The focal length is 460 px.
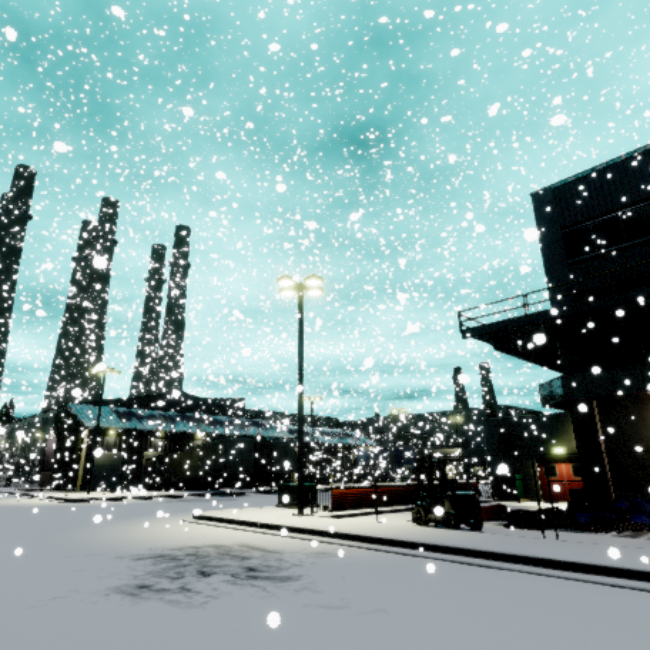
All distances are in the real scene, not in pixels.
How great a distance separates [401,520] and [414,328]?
12450mm

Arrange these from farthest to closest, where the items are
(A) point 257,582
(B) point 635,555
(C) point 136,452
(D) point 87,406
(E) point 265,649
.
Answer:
(C) point 136,452, (D) point 87,406, (B) point 635,555, (A) point 257,582, (E) point 265,649

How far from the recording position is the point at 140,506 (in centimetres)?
2669

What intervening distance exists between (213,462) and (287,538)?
25.8 metres

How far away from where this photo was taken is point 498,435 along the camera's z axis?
3017 centimetres

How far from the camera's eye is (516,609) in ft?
22.9

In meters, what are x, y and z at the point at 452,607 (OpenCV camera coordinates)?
(1.91, 4.30, 7.02)

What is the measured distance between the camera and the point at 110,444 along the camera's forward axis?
149 feet

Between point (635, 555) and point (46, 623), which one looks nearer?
point (46, 623)

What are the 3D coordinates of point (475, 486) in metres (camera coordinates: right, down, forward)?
(9.15, 9.98, 28.45)

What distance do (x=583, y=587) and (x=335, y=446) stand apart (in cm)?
6963

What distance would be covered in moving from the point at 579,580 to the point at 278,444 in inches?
1349

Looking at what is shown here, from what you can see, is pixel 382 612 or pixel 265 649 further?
pixel 382 612

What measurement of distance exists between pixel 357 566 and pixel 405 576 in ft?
4.30

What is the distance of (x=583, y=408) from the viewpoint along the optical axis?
9.08 m

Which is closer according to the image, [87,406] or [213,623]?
[213,623]

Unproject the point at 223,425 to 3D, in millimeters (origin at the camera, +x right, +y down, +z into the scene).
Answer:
(-11614, 11439, 51133)

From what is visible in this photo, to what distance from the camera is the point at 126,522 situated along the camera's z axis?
60.8 feet

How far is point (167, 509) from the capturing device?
2466 centimetres

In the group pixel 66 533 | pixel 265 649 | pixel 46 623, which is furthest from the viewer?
pixel 66 533

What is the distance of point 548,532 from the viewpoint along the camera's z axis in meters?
14.6

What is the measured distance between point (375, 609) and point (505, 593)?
2444mm

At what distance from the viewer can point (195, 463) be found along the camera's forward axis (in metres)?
40.0
